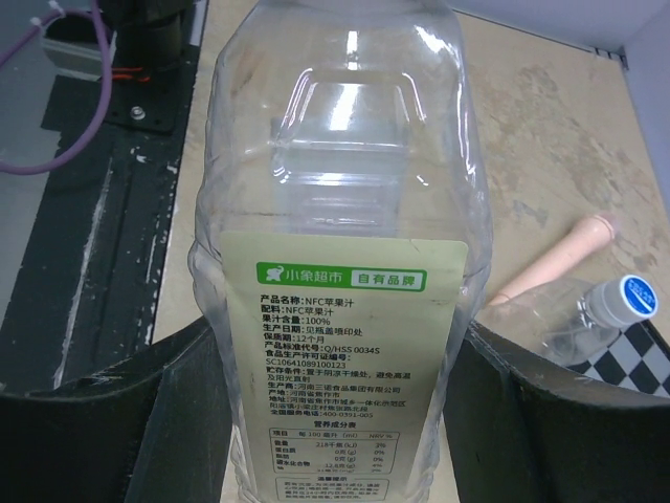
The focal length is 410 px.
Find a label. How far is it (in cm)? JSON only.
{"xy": [340, 320], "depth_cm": 9.6}
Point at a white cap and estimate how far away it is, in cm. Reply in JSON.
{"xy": [620, 303], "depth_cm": 25.8}
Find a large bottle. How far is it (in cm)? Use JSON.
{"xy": [340, 257], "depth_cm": 8.8}
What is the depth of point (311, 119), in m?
0.098
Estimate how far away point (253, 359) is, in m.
0.102
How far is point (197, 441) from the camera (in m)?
0.096
